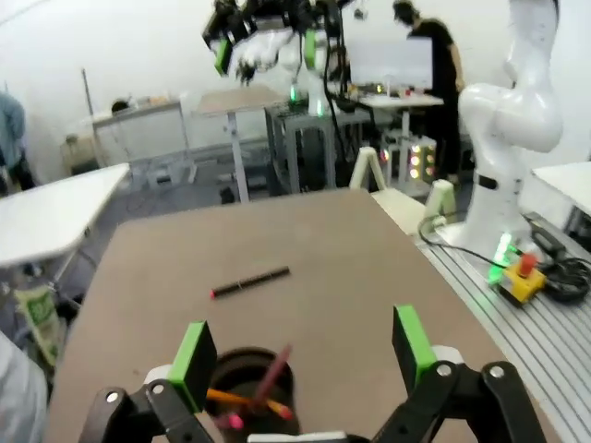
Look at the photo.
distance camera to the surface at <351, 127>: 264.3cm
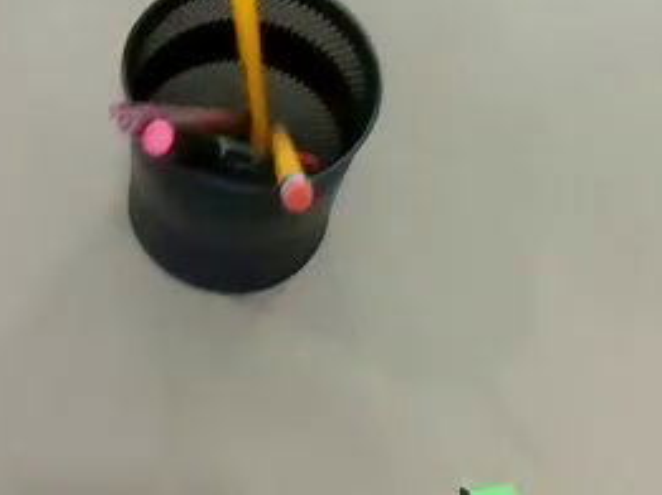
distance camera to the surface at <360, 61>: 30.1cm
